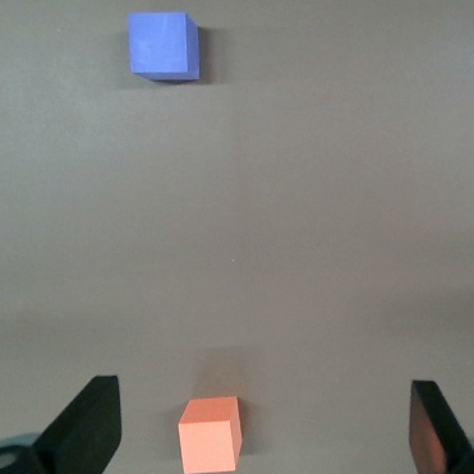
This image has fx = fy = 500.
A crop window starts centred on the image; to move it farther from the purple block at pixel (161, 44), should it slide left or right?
Right
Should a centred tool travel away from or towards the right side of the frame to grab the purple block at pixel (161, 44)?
Away from
